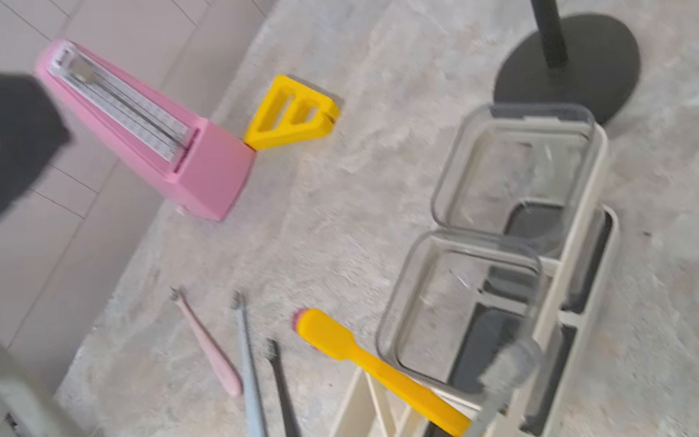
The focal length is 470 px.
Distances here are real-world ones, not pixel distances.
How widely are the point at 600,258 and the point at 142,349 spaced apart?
506 millimetres

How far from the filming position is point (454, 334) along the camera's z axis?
0.342 m

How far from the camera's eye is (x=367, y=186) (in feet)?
1.580

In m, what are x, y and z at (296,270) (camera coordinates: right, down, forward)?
(-0.052, 0.053, 0.483)

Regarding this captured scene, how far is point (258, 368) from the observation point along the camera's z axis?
448 mm

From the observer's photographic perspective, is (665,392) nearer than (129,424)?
Yes

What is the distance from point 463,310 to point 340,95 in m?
0.323

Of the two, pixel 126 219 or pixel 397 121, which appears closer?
pixel 397 121

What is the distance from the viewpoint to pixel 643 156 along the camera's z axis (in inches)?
12.90

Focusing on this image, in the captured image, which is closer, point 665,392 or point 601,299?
point 665,392

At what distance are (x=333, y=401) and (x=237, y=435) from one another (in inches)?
4.22

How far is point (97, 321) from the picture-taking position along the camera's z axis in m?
0.653

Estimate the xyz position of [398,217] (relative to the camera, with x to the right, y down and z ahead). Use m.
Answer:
(0.047, 0.003, 0.438)

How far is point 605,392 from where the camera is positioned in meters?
0.264

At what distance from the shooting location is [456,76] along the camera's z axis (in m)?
0.486

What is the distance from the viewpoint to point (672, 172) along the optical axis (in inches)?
12.18

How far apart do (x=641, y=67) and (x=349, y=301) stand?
0.298 meters
